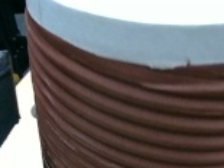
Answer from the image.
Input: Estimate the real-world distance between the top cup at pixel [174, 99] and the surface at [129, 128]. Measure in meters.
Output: 0.012 meters
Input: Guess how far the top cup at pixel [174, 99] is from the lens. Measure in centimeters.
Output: 6.3 centimeters
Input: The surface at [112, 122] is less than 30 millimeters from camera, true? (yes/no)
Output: no
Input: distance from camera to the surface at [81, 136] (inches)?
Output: 3.0 inches
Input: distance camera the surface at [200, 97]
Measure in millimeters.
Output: 63 millimeters
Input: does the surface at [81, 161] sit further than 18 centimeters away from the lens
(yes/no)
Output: no
